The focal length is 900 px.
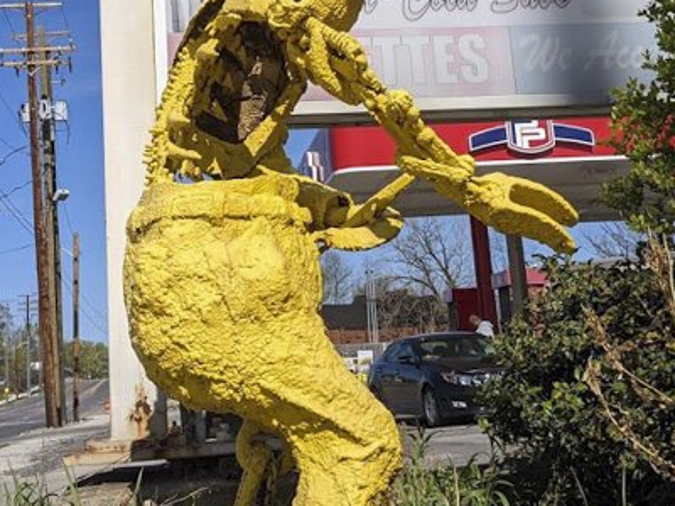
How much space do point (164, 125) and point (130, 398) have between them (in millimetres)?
3760

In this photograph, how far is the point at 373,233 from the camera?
356 cm

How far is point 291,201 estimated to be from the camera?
10.2ft

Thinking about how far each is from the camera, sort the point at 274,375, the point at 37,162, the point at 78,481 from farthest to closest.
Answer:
the point at 37,162
the point at 78,481
the point at 274,375

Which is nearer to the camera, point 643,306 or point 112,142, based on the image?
point 643,306

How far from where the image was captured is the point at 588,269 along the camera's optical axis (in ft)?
15.2

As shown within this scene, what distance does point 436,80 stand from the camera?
21.3ft

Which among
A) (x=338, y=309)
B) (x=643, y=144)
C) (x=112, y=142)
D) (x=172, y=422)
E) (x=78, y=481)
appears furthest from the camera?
(x=338, y=309)

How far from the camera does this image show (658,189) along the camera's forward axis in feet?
13.3

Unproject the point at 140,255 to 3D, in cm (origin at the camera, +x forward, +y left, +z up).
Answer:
(279, 61, -1)

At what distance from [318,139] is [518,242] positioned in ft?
10.7

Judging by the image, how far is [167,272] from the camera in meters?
2.70

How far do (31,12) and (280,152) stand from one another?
69.3 ft

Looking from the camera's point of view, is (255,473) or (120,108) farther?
(120,108)

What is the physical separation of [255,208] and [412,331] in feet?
127

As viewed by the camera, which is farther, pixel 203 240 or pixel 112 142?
pixel 112 142

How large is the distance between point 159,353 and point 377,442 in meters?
0.71

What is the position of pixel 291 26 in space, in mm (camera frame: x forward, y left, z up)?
(3048, 158, 769)

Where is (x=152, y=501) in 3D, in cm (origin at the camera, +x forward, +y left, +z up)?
(290, 59, -80)

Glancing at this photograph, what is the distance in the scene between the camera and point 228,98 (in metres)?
3.40

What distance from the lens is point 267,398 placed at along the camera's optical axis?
2.66m

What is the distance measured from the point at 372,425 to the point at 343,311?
47.4 meters

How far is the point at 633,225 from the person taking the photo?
407 cm
